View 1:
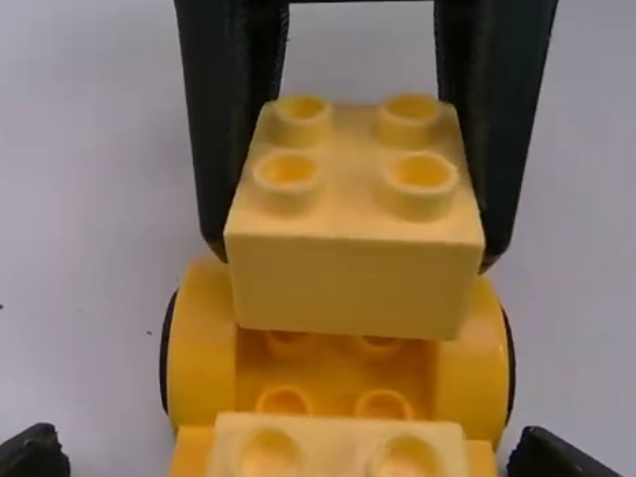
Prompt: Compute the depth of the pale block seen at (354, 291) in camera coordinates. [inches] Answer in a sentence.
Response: The depth at the pale block seen at (354, 291) is 2.9 inches.

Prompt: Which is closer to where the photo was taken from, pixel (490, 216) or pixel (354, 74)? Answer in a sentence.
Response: Of pixel (354, 74) and pixel (490, 216), the one nearer the lens is pixel (490, 216).

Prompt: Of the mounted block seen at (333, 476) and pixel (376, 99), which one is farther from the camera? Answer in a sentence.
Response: Out of pixel (376, 99) and the mounted block seen at (333, 476), the one further from the camera is pixel (376, 99).

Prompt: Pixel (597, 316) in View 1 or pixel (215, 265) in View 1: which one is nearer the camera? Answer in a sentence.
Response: Measured from the camera, the closer of pixel (597, 316) in View 1 and pixel (215, 265) in View 1 is pixel (215, 265) in View 1.

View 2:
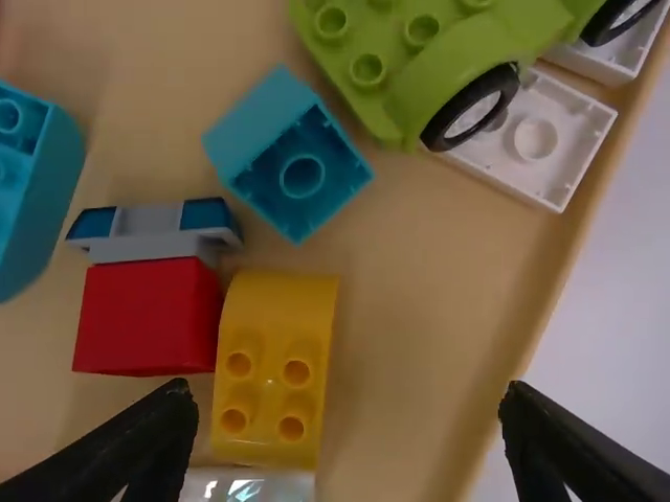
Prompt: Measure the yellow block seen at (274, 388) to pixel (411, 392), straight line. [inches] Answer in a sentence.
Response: The estimated distance from pixel (411, 392) to the yellow block seen at (274, 388) is 1.8 inches.

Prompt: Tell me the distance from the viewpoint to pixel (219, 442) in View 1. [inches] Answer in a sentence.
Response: The range from the camera to pixel (219, 442) in View 1 is 2.6 inches.

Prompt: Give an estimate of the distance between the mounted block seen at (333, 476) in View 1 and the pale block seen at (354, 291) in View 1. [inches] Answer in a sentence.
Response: Measured point to point, the mounted block seen at (333, 476) in View 1 and the pale block seen at (354, 291) in View 1 are 0.9 inches apart.

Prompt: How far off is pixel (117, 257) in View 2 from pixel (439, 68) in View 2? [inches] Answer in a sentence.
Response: From pixel (439, 68) in View 2 to pixel (117, 257) in View 2 it is 3.9 inches.

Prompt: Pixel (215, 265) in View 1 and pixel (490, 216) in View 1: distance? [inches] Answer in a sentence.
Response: The vector from pixel (215, 265) in View 1 to pixel (490, 216) in View 1 has a length of 2.0 inches.

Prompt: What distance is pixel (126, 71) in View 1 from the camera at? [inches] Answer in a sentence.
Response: The camera is separated from pixel (126, 71) in View 1 by 8.4 inches.

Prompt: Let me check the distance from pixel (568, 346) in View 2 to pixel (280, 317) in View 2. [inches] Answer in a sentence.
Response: distance from pixel (568, 346) in View 2 to pixel (280, 317) in View 2 is roughly 3.7 inches

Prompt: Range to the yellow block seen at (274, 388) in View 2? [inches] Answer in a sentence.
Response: The yellow block seen at (274, 388) in View 2 appears at a camera distance of 4.5 inches.

